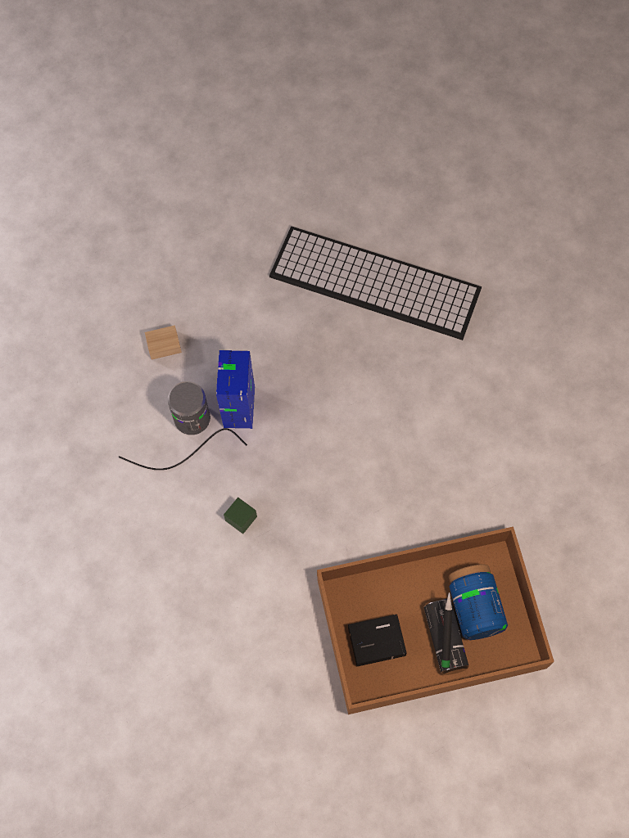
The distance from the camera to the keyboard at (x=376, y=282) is 2.4 m.
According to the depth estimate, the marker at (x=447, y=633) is 2.0 m from the camera.
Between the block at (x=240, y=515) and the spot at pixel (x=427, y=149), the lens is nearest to the block at (x=240, y=515).
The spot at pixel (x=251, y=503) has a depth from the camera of 2.2 m.
